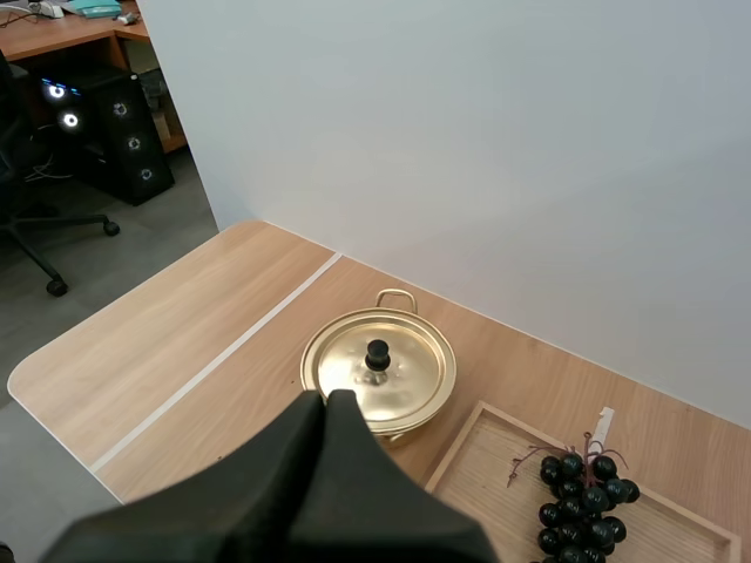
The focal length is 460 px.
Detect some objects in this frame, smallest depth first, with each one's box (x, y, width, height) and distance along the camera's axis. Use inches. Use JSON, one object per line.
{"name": "black grape bunch", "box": [508, 433, 133, 130], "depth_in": 15.5}
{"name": "wooden tray", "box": [426, 402, 314, 161], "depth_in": 18.5}
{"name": "gold pot with lid", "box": [300, 289, 156, 152], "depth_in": 19.5}
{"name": "wooden desk", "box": [8, 223, 743, 321], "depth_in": 22.5}
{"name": "black office chair", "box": [0, 52, 120, 245], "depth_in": 66.5}
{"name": "wooden desk", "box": [0, 0, 187, 152], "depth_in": 70.5}
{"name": "black computer tower", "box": [36, 62, 138, 143], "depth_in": 76.9}

